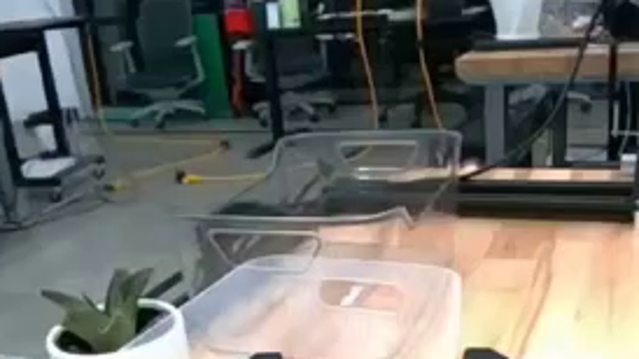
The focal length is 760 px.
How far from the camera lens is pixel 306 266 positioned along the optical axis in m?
0.484

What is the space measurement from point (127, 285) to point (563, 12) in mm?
1885

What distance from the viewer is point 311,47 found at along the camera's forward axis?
441.7 cm

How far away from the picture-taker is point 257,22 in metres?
4.346

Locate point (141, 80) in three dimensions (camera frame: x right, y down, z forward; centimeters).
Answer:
(-129.4, -70.5, 554.3)

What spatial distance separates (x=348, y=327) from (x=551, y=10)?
1.795 meters

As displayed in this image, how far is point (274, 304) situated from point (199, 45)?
497.2 cm

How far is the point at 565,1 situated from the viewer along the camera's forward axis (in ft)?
6.826

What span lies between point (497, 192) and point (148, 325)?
46.2 cm

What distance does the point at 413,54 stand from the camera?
4164 millimetres

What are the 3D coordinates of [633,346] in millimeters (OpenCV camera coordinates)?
(203, 108, 483)

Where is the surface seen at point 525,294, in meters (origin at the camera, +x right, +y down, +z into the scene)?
(0.157, 0.089, 0.574)

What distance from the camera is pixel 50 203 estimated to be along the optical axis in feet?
13.382

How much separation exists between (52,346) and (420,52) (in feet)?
12.278

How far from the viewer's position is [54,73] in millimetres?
4658

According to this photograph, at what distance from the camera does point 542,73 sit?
1889 mm

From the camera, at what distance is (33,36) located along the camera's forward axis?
13.811 ft

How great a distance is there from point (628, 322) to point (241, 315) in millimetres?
268
